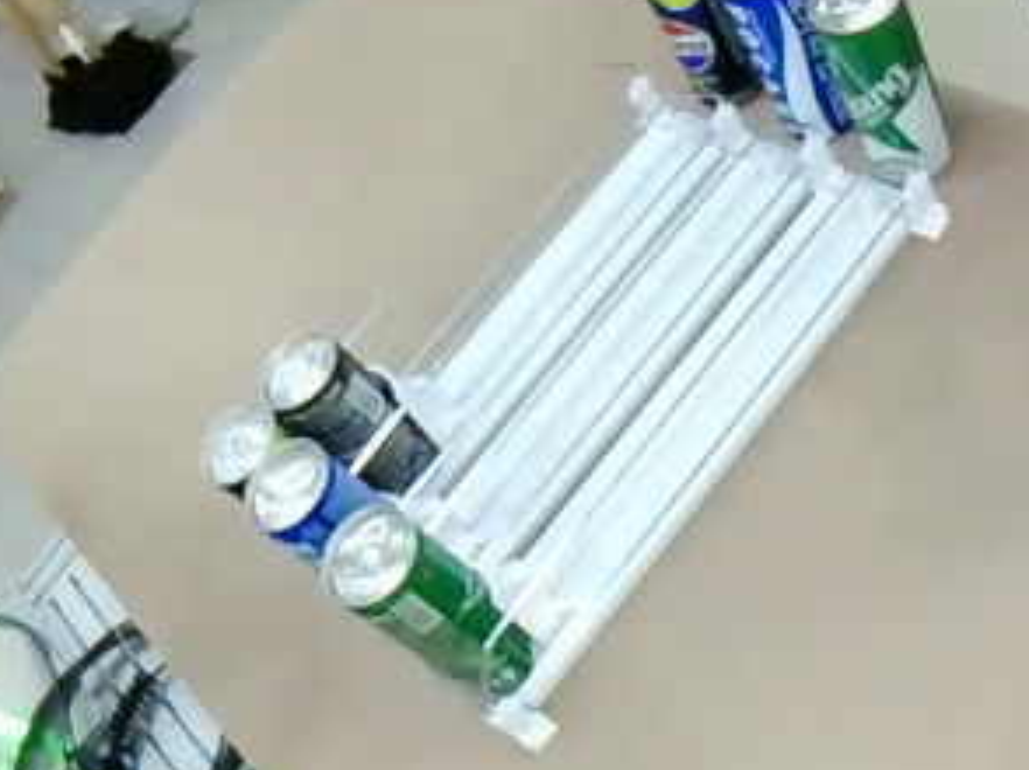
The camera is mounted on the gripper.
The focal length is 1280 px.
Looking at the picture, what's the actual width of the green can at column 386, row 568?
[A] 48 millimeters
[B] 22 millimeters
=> [A] 48 millimeters
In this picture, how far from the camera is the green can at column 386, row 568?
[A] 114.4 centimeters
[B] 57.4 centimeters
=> [B] 57.4 centimeters
